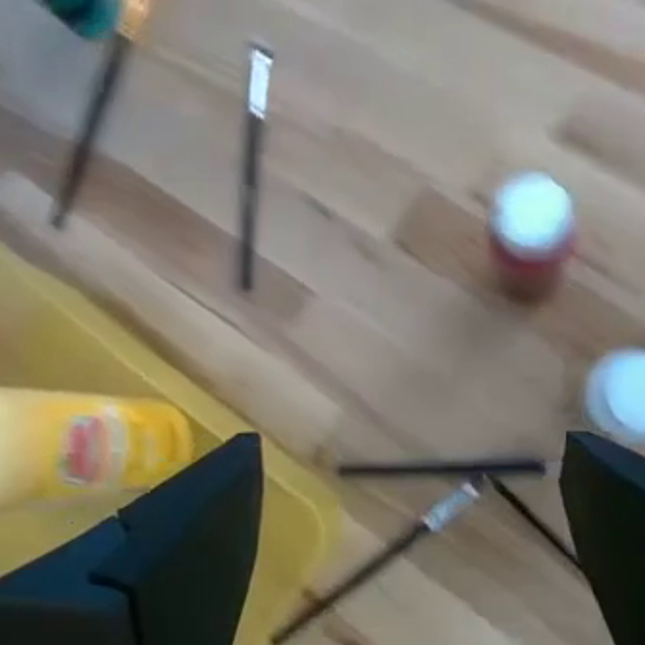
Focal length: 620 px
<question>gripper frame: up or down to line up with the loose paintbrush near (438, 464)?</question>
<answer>You'd move down.</answer>
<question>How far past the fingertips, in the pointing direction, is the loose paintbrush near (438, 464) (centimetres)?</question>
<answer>Approx. 18.7 centimetres.</answer>
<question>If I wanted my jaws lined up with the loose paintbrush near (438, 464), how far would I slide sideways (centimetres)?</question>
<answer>That's 2.8 centimetres to the right.</answer>
